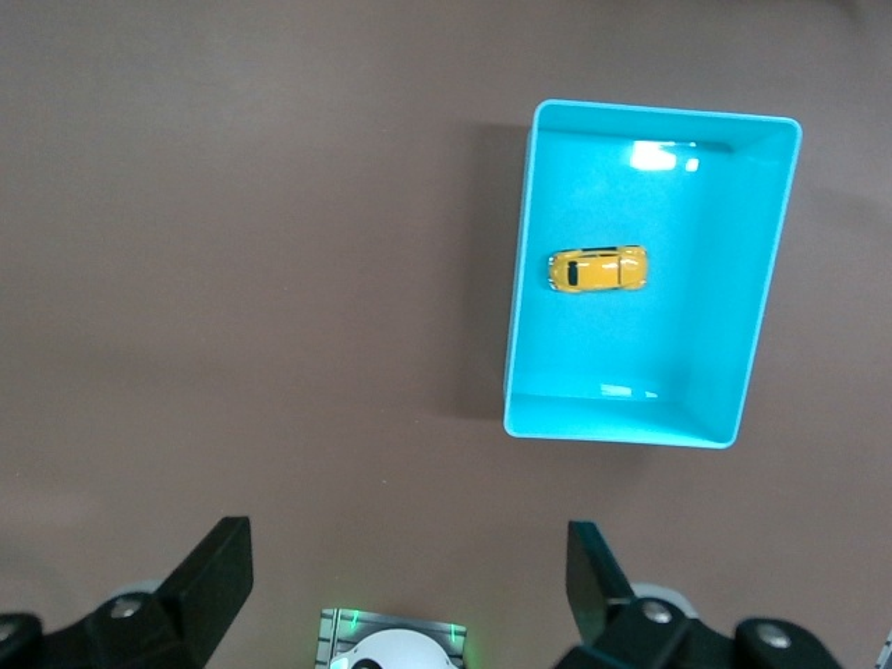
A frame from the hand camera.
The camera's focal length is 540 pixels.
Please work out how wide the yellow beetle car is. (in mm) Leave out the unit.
45
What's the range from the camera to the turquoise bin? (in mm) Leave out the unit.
609
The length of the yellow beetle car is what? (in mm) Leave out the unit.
105
